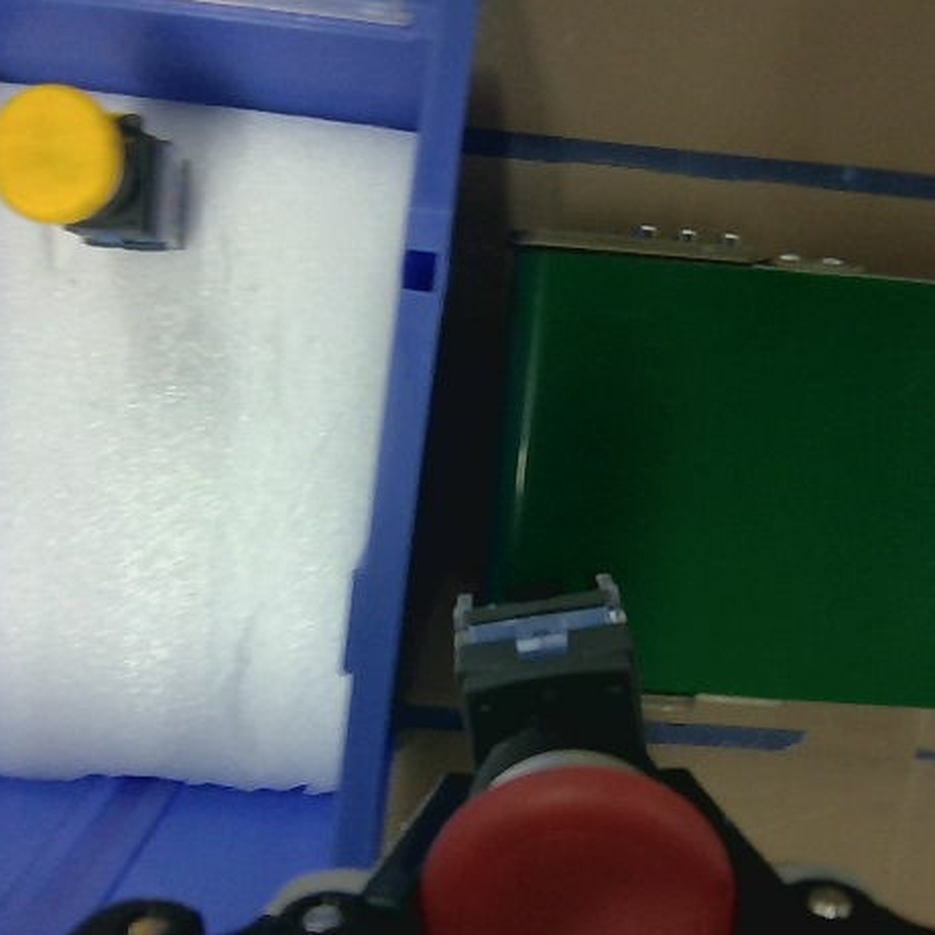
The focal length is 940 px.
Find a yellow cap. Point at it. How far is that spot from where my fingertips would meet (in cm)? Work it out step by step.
Where the fingertips would meet: pixel (560, 825), depth ≈ 16.0 cm
Yellow cap: pixel (55, 149), depth ≈ 26.9 cm
Ahead = object depth − fingertip depth = 26.9 − 16.0 = 10.9 cm
Right of the fingertips ≈ -13.6 cm
Down from the fingertips ≈ -15.4 cm
Straight-line distance = √(ahead² + right² + down²) = √(10.9² + (-13.6)² + (-15.4)²) = 23.3 cm
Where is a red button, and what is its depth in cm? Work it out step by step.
Location: (570, 868)
Edges: (423, 869), (730, 869)
Apparent span = 730 − 423 = 307 px
Physical span ≈ 3.7 cm
Depth = focal length × physical span ÷ apparent span = 940 × 3.7 ÷ 307 = 11.3 cm
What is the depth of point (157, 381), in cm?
35.3
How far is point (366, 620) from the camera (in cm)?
24.7
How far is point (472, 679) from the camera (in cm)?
15.9
